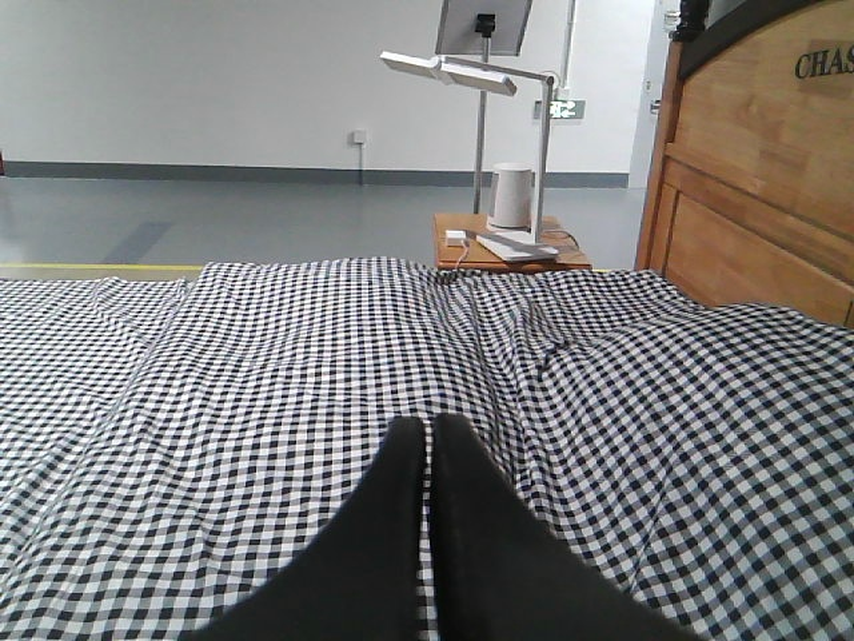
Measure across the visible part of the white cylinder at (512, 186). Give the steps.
Real span: about 18.8 cm
Edges: (509, 229), (514, 163)
Apparent span = sqrt((514 - 509)^2 + (229 - 163)^2) = 66 px
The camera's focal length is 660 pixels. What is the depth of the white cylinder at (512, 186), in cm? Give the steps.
Depth = focal length * real span / apparent span = 660 * 18.8 / 66 = 188.0 cm
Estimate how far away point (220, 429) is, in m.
0.821
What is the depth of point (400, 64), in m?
1.597
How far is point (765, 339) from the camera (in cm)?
81.2
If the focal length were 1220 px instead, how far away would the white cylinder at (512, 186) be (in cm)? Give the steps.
Depth = focal length * real span / apparent span = 1220 * 18.8 / 66 = 347.5 cm
